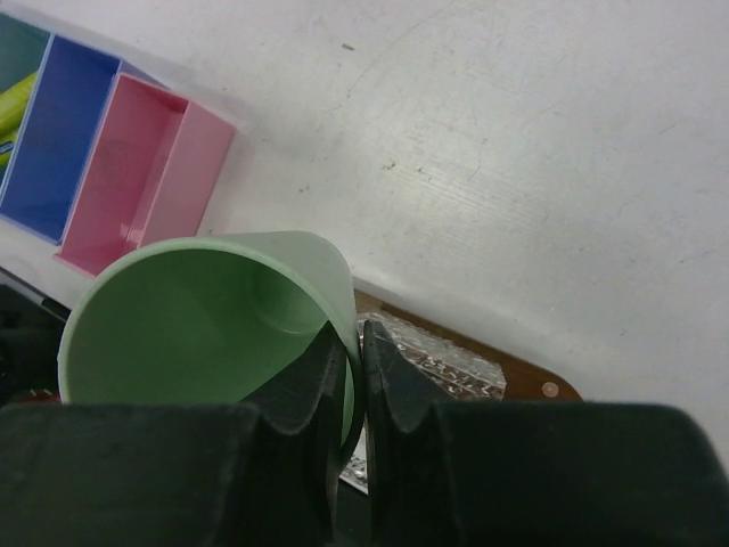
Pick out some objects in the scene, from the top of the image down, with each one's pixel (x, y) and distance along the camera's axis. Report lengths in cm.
1. blue plastic bin: [66, 111]; 41.3 cm
2. pink plastic bin: [156, 160]; 43.5 cm

